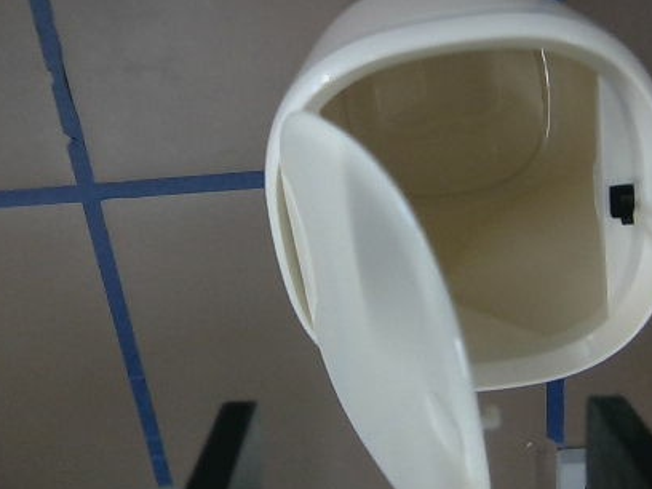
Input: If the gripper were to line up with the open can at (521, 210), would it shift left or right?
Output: My answer: right.
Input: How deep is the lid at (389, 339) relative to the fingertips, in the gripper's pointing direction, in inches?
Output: The lid at (389, 339): 1.8 in.
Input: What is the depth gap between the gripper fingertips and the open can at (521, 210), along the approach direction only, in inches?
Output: 7.5 in.
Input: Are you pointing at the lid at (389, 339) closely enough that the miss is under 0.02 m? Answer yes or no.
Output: Yes.
